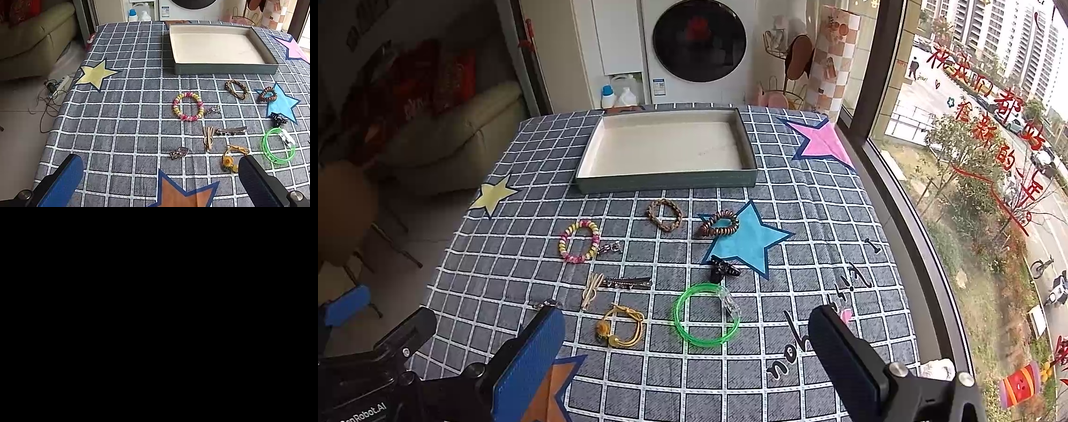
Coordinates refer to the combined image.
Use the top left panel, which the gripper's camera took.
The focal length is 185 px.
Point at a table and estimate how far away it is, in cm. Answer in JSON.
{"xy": [127, 137], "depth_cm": 34.6}
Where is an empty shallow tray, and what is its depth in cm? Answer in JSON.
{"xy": [224, 69], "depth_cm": 43.7}
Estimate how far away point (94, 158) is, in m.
0.319
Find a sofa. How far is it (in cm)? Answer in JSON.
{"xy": [28, 41], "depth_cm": 92.5}
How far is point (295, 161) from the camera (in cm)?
28.7
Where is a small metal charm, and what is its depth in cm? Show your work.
Pixel: (179, 152)
Edge pixels: (170, 157), (188, 148)
Span in the image = √((188 - 170)² + (157 - 148)²) = 20 px
Physical span ≈ 3.5 cm
Distance from the camera = focal length × physical span / span in the image = 185 × 3.5 / 20 = 32.4 cm
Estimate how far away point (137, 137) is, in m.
0.345
